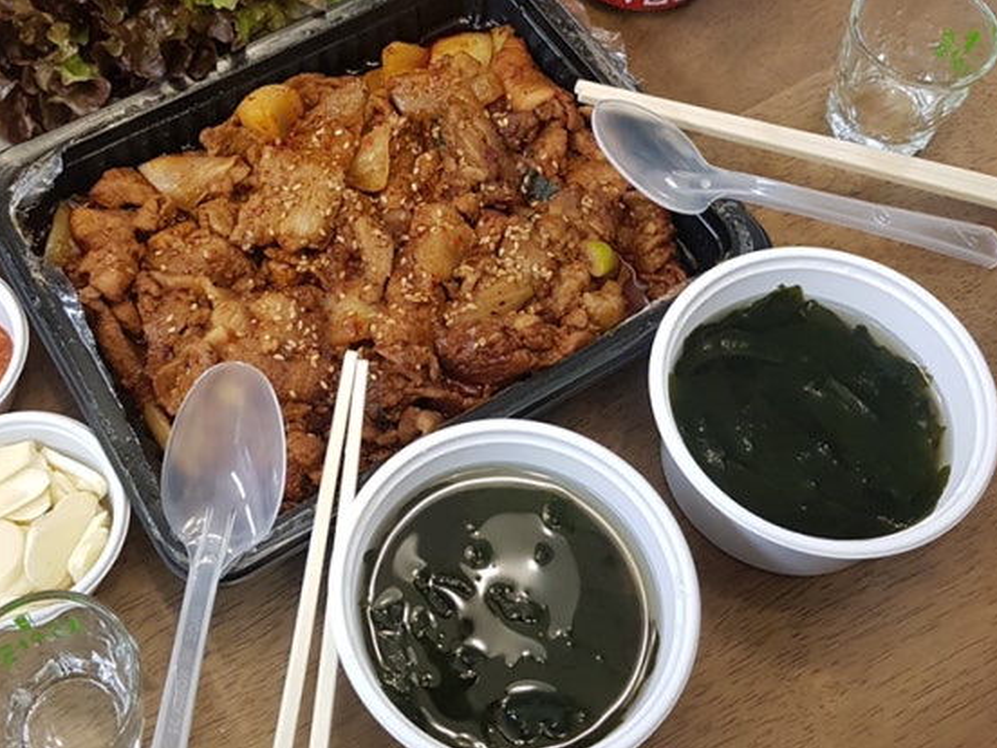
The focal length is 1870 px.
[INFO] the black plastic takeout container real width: 21.9 centimetres
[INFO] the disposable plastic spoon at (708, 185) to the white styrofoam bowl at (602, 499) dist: 12.8 centimetres
